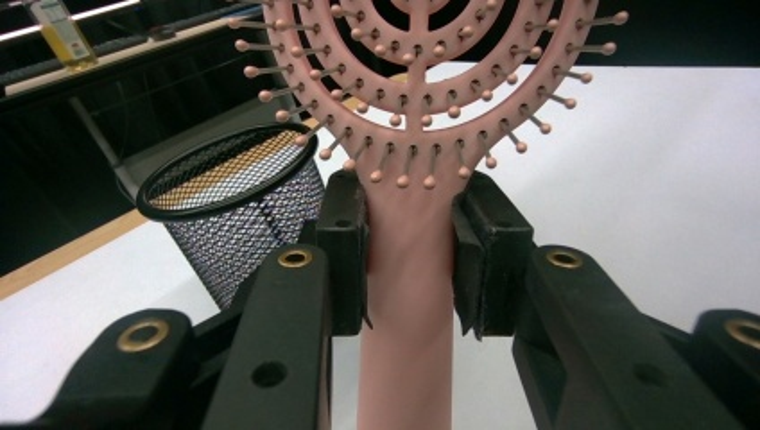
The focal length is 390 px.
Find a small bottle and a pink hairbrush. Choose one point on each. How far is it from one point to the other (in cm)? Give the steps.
Small bottle: pixel (61, 31), depth: about 97.5 cm
Pink hairbrush: pixel (413, 160), depth: about 8.7 cm
Gap in the image plane: about 92.7 cm
Depth gap = 97.5 - 8.7 = 88.8 cm
Straight-line distance = sqrt(gap in the image plane^2 + depth gap^2) = sqrt(92.7^2 + 88.8^2) = 128.4 cm
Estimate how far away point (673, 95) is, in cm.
35.3
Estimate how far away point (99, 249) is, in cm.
35.8
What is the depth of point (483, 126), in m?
0.09
